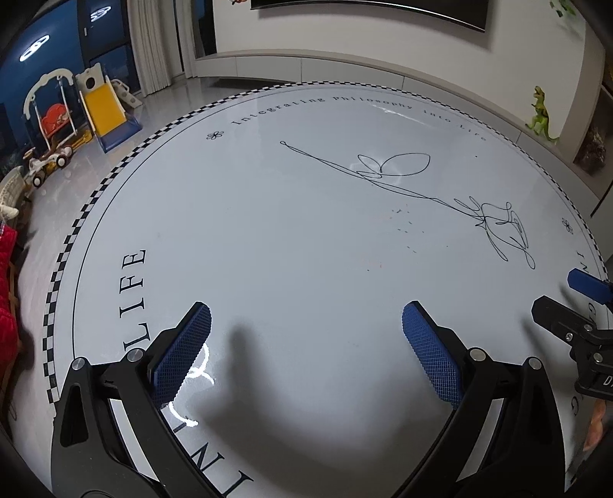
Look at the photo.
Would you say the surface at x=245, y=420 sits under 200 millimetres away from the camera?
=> yes
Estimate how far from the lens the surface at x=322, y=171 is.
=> The camera is 214 millimetres from the surface at x=322, y=171.
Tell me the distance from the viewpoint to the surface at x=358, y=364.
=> I'd estimate 112 millimetres.
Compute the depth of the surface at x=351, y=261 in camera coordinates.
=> Estimated at 153 millimetres.
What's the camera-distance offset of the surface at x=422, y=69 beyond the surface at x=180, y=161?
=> Approximately 772 millimetres.
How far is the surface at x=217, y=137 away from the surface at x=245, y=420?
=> About 291 millimetres, straight-line.
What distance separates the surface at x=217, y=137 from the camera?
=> 261 millimetres from the camera.
